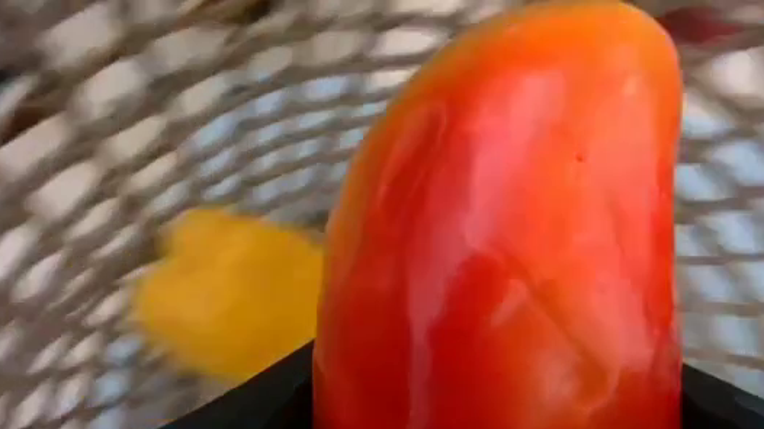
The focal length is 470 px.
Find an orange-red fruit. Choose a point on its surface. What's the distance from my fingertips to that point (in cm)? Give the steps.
Where the fingertips would meet: at (475, 345), depth: about 10.9 cm
Orange-red fruit: at (506, 262), depth: about 6.2 cm
Forward = object depth - fingertip depth = 6.2 - 10.9 = -4.7 cm
Right of the fingertips: about 0.0 cm
Down from the fingertips: about -1.9 cm
Distance = sqrt(forward^2 + right^2 + down^2) = sqrt((-4.7)^2 + 0.0^2 + (-1.9)^2) = 5.1 cm
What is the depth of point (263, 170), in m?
0.231
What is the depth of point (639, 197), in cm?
6.7
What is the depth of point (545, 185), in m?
0.064
